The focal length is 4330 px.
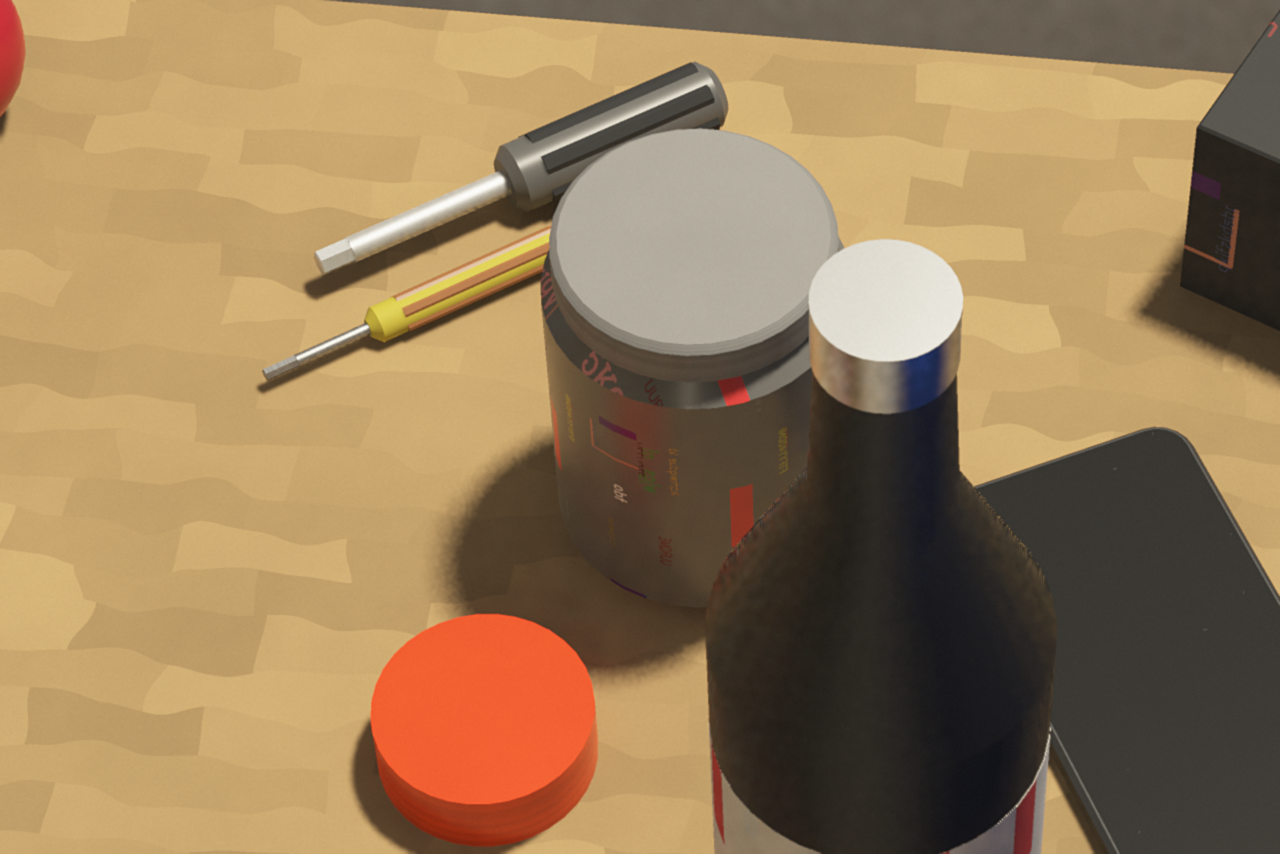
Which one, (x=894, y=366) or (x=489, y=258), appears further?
(x=489, y=258)

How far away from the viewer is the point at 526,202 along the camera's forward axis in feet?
4.05

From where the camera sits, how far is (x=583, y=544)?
1.16 m

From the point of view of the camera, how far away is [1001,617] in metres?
0.91

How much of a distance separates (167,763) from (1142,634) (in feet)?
0.85

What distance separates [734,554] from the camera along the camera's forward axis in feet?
3.07

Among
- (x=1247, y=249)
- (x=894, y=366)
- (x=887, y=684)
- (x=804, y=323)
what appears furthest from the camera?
(x=1247, y=249)

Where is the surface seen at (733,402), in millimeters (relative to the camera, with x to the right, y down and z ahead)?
(23, -6, 1083)

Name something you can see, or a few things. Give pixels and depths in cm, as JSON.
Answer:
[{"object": "jar", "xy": [680, 350], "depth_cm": 107.0}, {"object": "screwdriver", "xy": [554, 157], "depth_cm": 123.0}]

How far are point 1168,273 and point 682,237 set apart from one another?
0.19 meters

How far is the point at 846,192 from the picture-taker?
1.25 metres

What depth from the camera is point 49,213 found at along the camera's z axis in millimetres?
1252

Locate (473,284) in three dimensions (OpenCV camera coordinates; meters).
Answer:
(-0.047, -0.040, 1.218)

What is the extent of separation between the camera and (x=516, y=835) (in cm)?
111.9

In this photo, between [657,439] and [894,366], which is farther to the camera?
[657,439]

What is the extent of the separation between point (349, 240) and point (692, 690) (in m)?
0.17

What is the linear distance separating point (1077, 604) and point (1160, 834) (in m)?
0.07

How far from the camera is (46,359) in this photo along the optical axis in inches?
48.04
